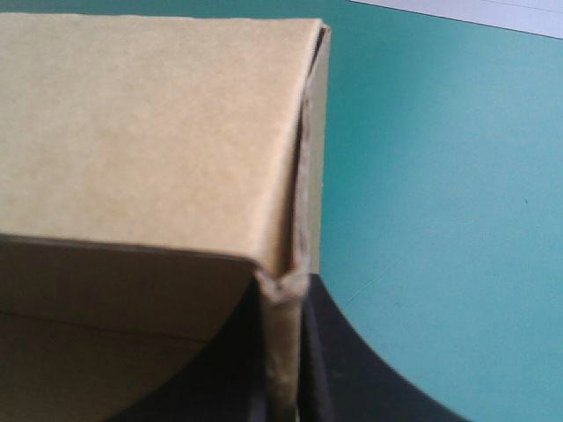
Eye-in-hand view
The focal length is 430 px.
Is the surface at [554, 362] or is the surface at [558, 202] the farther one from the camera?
surface at [558, 202]
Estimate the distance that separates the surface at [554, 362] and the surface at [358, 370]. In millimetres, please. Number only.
214
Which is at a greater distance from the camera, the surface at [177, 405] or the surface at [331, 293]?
surface at [331, 293]
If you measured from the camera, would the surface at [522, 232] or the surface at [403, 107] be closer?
surface at [522, 232]
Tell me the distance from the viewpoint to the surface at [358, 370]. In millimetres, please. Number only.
74
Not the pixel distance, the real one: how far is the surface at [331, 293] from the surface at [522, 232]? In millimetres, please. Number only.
131
